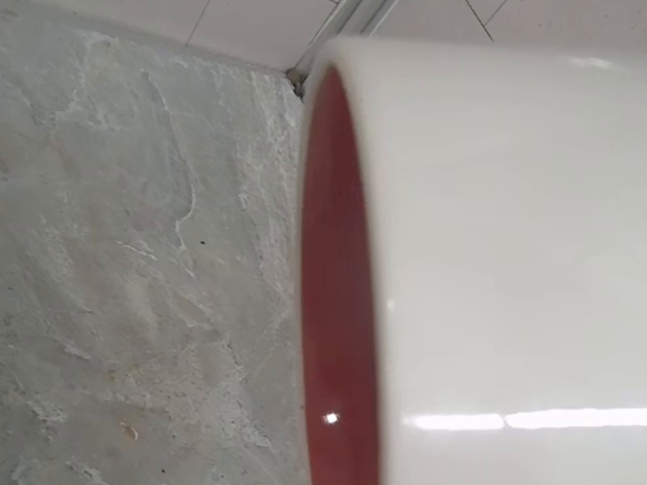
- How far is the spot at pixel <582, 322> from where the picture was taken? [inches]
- Close to 2.5 in.
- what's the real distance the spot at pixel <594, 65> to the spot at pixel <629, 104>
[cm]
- Looks like 0.8 cm.
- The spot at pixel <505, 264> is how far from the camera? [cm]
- Depth: 6.4 cm.
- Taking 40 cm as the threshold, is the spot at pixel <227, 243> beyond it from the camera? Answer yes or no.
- yes
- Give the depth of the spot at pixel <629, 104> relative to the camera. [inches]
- Estimated at 3.0 in.
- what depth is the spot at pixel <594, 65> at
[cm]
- Estimated at 8.3 cm.
